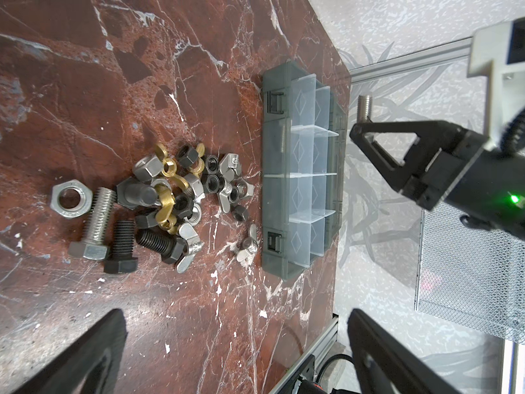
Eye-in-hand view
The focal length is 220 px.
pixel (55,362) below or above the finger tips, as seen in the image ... Below.
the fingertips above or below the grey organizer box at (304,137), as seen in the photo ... Below.
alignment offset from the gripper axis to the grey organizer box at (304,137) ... Right by 10.9 cm, then up by 0.6 cm.
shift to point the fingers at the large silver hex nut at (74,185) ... Left by 11.5 cm, then up by 2.5 cm.
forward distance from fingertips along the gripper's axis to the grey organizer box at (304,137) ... 30.0 cm.
